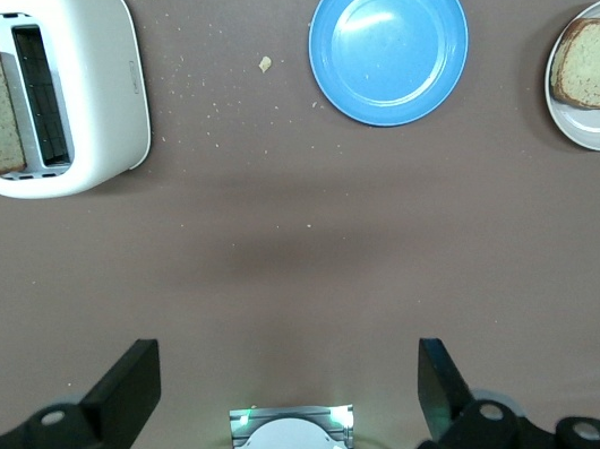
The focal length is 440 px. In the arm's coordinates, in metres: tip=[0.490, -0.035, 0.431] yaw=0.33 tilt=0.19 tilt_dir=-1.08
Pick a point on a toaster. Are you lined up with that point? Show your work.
Toaster: at (59, 25)
Spot straight below the gripper: (299, 140)
Error right in the image ≈ -0.211 m
Error up in the image ≈ 0.139 m
Image right, in the arm's axes = (cos(yaw), sin(yaw)) = (cos(0.33), sin(0.33)) = (0.946, 0.324)
Image up, in the arm's axes = (-sin(yaw), cos(yaw)) = (-0.324, 0.946)
Move = error right × image right + error up × image up = -0.211 × (0.946, 0.324) + 0.139 × (-0.324, 0.946) = (-0.245, 0.063) m
New position = tip + move = (0.490, -0.035) + (-0.245, 0.063) = (0.245, 0.028) m
Distance to move = √((-0.245)² + 0.063²) = 0.253 m
Lined up (within 0.02 m)? 0.253 ≥ 0.02, so no
